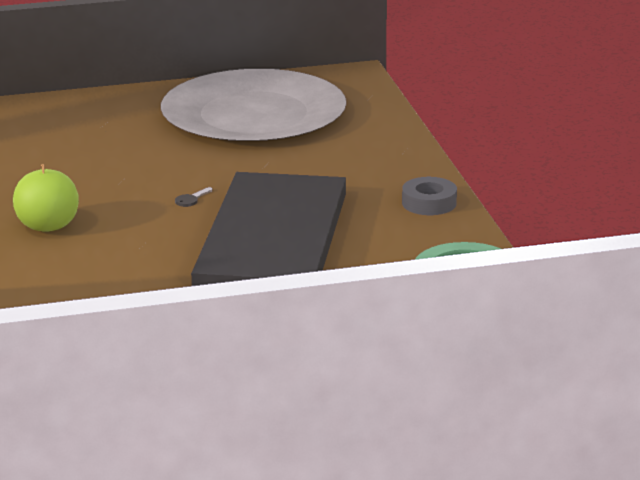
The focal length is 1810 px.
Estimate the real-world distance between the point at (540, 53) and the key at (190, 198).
8.4 feet.
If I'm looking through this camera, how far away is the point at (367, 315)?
4.3 feet.
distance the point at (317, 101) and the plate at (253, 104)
0.3 feet.
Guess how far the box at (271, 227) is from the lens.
6.4 feet.
